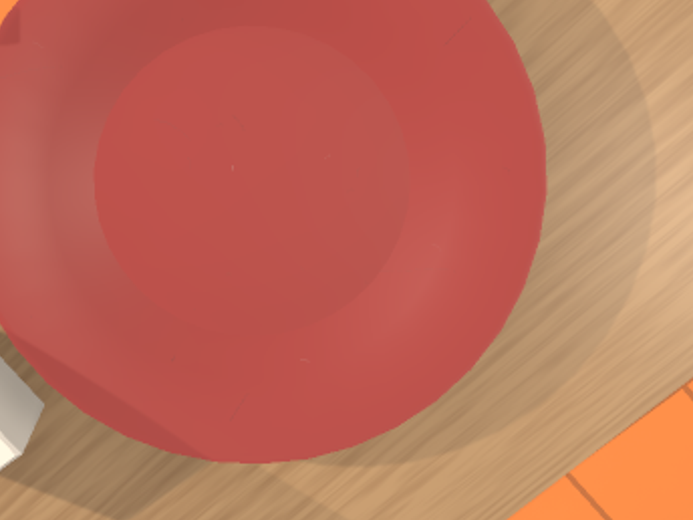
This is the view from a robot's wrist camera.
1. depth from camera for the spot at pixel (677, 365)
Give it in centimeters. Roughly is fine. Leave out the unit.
39
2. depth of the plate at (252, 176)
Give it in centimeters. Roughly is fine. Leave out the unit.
35
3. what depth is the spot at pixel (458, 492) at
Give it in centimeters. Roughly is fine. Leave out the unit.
40
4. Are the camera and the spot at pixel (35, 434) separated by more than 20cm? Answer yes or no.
Yes
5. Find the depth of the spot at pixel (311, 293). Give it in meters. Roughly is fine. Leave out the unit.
0.36
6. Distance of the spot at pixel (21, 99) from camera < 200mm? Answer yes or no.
No
